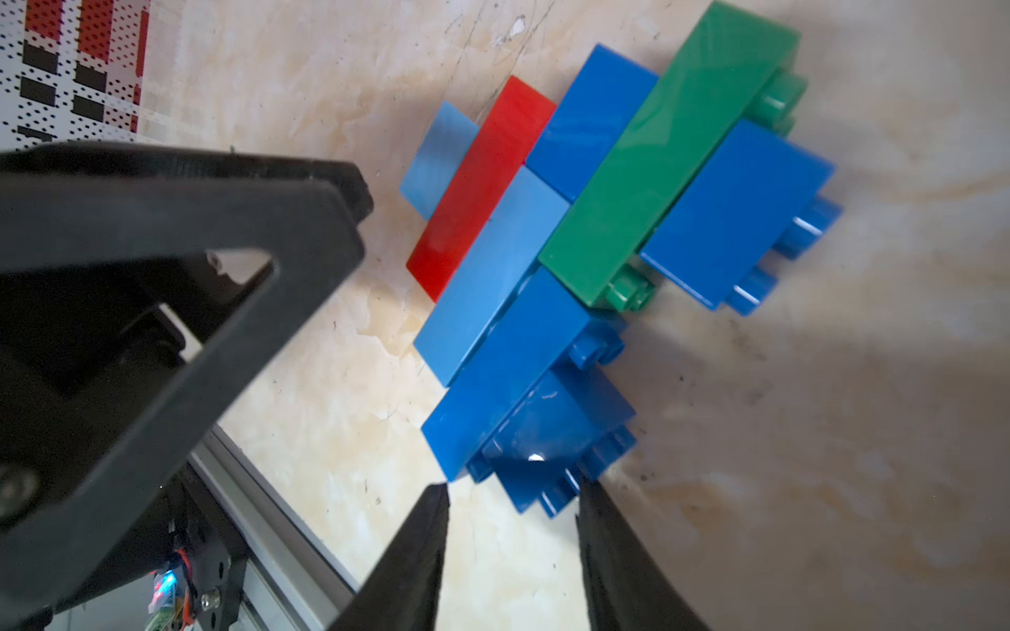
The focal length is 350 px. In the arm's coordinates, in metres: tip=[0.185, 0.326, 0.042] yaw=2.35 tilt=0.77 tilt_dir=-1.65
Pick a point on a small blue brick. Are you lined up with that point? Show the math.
Small blue brick: at (551, 432)
Where the gripper would land if lowered vertically: (514, 508)
Offset right in the picture ≈ 0.011 m
Offset up in the picture ≈ 0.021 m
Picture right, in the arm's axes = (cos(yaw), sin(yaw)) = (cos(2.35), sin(2.35)) = (-0.703, 0.711)
Picture up, in the arm's axes = (-sin(yaw), cos(yaw)) = (-0.711, -0.703)
Move = offset right * picture right + offset up * picture up = 0.011 * (-0.703, 0.711) + 0.021 * (-0.711, -0.703) = (-0.023, -0.007) m
Goal = tip + move = (0.185, 0.326) + (-0.023, -0.007) = (0.162, 0.319) m
Distance to move = sqrt((-0.023)^2 + (-0.007)^2) = 0.024 m
Lined up (within 0.02 m)? 0.024 >= 0.02, so no
